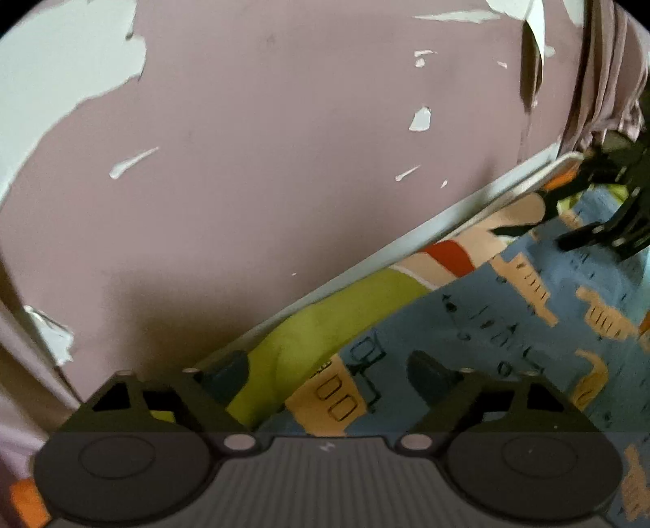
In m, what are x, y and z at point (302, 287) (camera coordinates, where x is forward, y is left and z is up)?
(0.205, 0.018, -0.004)

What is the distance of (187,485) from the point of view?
4.1cm

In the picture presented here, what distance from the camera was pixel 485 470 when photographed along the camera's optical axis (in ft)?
0.146

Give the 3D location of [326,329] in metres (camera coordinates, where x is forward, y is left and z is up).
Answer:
(0.170, 0.001, -0.027)

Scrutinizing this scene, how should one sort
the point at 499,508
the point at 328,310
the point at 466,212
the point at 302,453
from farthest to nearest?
the point at 466,212 > the point at 328,310 > the point at 302,453 > the point at 499,508

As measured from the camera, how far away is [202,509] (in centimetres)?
3.5

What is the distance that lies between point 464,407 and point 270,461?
0.052 meters

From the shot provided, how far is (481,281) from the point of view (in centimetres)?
18.8

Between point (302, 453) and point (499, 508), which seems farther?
point (302, 453)

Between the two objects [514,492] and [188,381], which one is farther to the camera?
[188,381]

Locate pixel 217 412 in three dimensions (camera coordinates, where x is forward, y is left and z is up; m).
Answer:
(0.072, 0.030, -0.035)

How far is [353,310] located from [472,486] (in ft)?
0.459

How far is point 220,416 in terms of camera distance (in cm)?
7.0

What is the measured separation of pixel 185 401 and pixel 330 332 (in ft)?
0.343

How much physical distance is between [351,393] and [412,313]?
0.060 metres

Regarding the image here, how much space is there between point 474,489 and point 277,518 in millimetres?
34

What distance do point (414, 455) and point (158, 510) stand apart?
0.050 m

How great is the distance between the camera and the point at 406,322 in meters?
0.168

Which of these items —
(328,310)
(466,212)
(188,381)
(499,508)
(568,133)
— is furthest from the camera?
(568,133)

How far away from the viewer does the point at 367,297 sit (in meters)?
0.185

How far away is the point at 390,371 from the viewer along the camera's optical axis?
0.151m

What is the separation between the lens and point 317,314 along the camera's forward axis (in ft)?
0.577

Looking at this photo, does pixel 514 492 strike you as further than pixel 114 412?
No
